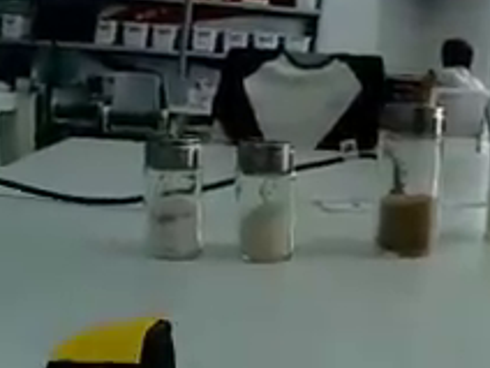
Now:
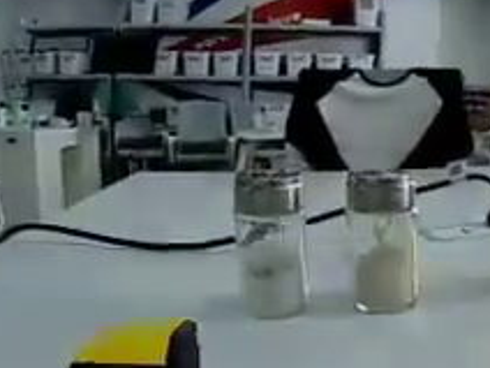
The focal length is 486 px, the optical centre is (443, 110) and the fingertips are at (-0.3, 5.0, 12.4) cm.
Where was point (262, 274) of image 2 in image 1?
[163, 220]
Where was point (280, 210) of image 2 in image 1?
[180, 166]
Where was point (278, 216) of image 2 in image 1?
[178, 171]
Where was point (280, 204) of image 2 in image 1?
[181, 161]
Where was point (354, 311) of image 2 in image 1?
[239, 260]
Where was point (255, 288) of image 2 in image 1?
[156, 232]
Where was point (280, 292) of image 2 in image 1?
[176, 236]
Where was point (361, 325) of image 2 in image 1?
[245, 272]
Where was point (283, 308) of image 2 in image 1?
[178, 251]
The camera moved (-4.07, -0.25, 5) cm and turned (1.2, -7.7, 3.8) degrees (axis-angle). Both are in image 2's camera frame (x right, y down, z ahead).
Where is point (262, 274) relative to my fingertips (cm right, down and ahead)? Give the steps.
Same point in image 1: (163, 220)
Lens distortion: too large to triangulate
Depth by eye ≈ 26.3 cm
Right of the camera ≈ -10.8 cm
Down from the camera ≈ 9.7 cm
Offset = (right, down, depth) - fingertips = (-10.8, 9.7, 26.3) - (-0.3, 5.0, 12.4) = (-10.5, 4.7, 13.9) cm
Would the fingertips close on that exact spot? no
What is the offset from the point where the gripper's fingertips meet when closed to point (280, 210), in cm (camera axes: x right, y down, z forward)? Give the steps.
Same point in image 1: (180, 166)
Lens distortion: too large to triangulate
Depth by eye ≈ 26.9 cm
Right of the camera ≈ -9.5 cm
Down from the camera ≈ 5.8 cm
Offset = (right, down, depth) - fingertips = (-9.5, 5.8, 26.9) - (-0.3, 5.0, 12.4) = (-9.2, 0.8, 14.5) cm
Would the fingertips close on that exact spot? no
